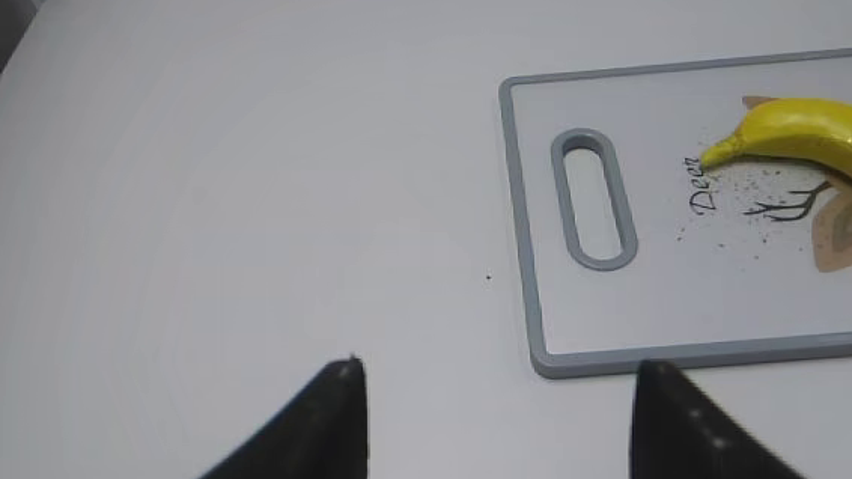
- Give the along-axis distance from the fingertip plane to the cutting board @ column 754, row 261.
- Roughly 27.2 cm
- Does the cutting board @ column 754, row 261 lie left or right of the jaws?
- Right
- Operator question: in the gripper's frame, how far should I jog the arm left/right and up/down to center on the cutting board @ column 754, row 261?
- Right: 14.3 cm, then down: 9.1 cm
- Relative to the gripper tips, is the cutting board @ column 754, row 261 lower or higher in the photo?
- Higher
